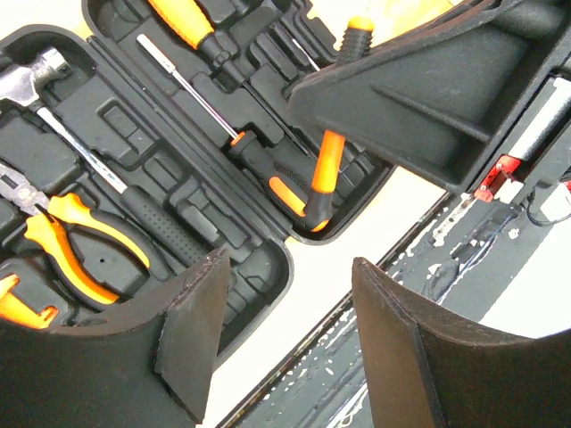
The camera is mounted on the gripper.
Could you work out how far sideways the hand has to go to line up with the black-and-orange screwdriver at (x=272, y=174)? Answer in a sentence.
Lining my fingers up with the black-and-orange screwdriver at (x=272, y=174) takes a sideways move of 16 millimetres left.
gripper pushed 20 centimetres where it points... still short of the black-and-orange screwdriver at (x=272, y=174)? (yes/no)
No
